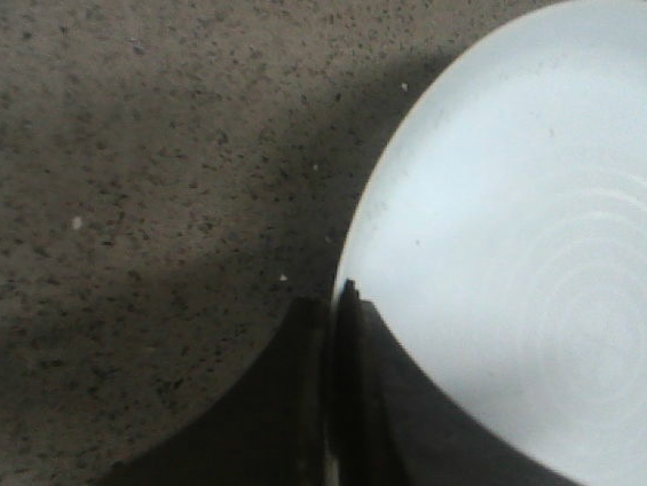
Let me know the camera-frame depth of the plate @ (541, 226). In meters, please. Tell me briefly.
0.171 m or so.
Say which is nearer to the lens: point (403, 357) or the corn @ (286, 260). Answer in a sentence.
The camera can't see the corn from here.
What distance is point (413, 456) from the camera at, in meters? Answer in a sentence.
That's 0.067 m.
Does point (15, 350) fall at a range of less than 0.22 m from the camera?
yes
